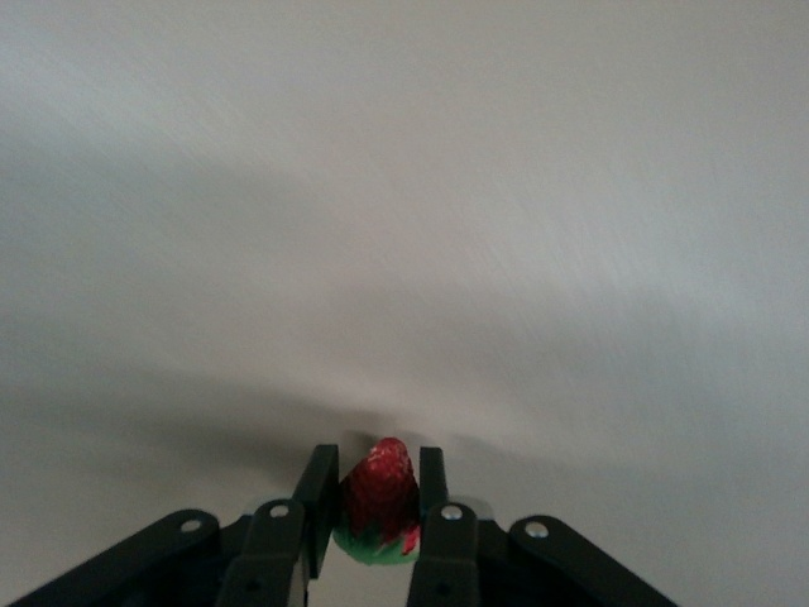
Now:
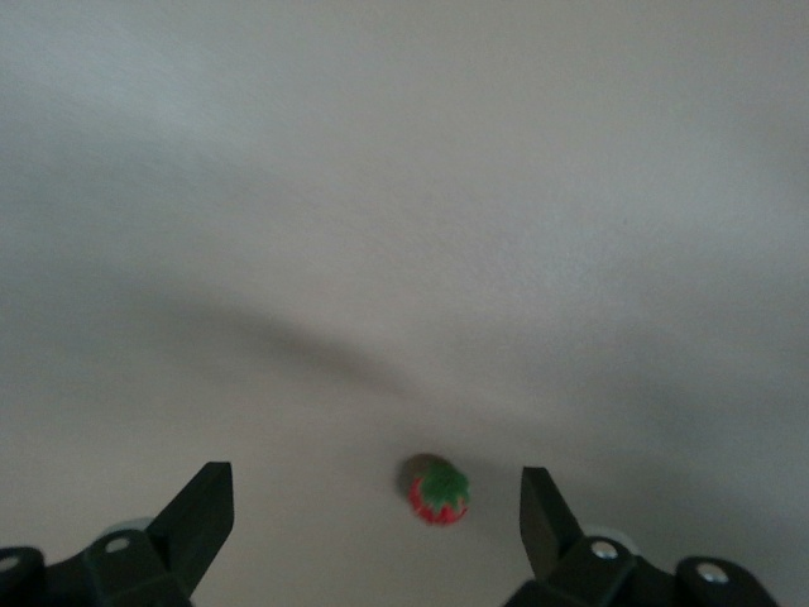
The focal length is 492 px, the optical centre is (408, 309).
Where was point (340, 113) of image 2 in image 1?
[278, 40]
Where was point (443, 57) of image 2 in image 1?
out of view
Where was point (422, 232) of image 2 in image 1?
[422, 213]
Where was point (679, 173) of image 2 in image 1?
[787, 92]
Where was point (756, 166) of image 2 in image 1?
out of view
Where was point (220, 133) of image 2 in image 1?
[91, 87]
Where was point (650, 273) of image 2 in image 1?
[752, 243]
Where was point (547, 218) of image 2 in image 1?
[603, 176]
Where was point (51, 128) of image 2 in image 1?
out of view
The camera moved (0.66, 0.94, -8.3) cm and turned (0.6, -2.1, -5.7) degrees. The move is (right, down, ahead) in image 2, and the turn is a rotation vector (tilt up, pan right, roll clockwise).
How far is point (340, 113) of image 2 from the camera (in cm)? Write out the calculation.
In image 1: (278, 40)
Lens distortion: small
With the camera's turn undone = (278, 40) rotated by (-0.6, 2.1, 5.7) degrees = (324, 38)
Parallax in y = 38 − 113 = -75 px
Pixels from centre = 38 − 309 = -271 px
Depth = (focal length × move down − pixels from centre × move ahead) ÷ parallax = (492 × 0.94 − (-271) × (-8.3)) ÷ (-75) = (462.48 − 2249.3) ÷ (-75) = -1786.82 ÷ (-75) = 23.8 cm
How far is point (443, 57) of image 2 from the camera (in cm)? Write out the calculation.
In image 1: out of view, so can't triangulate
Depth by eye ≈ 23.6 cm
